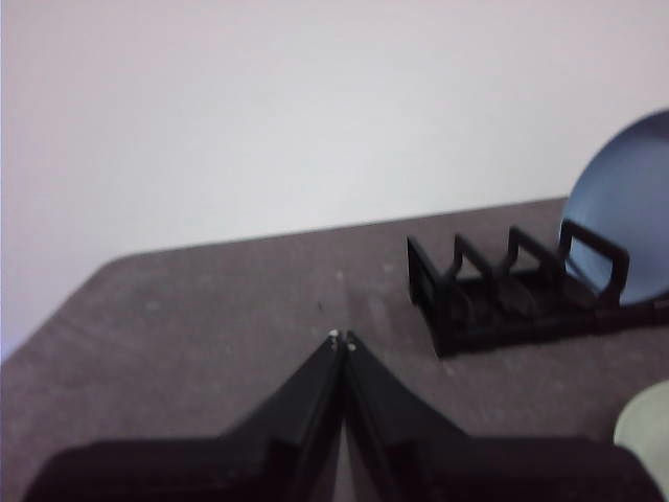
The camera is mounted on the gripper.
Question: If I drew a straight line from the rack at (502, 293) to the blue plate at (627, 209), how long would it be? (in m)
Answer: 0.163 m.

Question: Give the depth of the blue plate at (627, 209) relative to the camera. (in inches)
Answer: 19.7 in.

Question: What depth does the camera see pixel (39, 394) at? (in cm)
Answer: 45.5 cm.

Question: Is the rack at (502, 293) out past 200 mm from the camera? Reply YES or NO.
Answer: YES.

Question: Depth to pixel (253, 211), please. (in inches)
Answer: 32.0 in.

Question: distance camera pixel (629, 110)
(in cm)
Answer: 79.2 cm.

